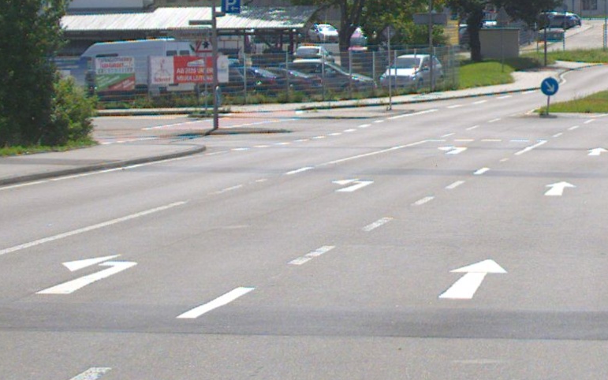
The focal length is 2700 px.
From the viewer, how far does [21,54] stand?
57.0m

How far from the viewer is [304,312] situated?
18.1 meters

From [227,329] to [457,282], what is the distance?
4.47m

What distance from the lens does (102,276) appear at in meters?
21.6

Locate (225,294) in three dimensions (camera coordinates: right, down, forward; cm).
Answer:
(-58, 76, 1989)

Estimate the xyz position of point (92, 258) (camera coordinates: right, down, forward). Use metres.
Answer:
(-1.84, 0.59, 23.72)

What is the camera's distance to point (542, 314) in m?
18.1

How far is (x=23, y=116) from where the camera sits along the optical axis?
55.5 m

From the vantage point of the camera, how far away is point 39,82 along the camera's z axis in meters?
57.0

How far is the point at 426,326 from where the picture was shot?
17.2 metres

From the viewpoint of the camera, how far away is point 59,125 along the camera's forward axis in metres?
58.1

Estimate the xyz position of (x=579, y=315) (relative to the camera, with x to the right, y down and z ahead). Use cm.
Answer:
(185, 84, 1817)

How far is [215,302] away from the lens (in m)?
18.7
